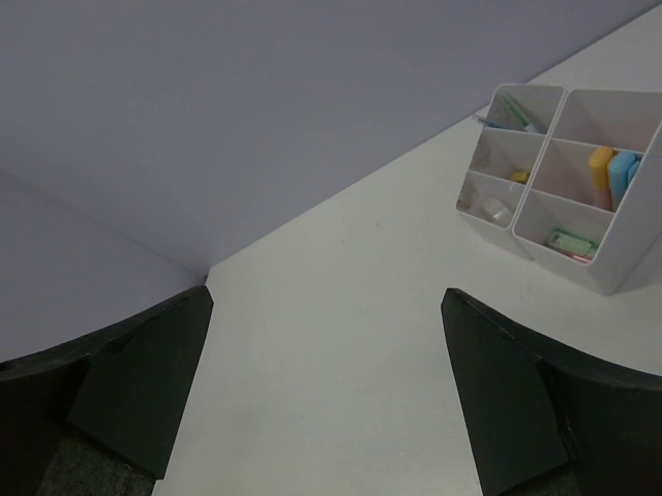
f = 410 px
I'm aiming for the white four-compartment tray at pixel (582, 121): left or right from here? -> right
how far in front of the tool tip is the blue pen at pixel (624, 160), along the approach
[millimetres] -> ~199 millimetres
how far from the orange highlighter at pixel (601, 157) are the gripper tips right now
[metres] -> ~0.330 metres
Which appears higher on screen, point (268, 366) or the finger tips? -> the finger tips
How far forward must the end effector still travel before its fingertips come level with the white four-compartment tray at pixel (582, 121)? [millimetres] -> ~289 millimetres
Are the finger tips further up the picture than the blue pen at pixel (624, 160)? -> nope
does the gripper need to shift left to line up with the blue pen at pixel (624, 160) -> nope
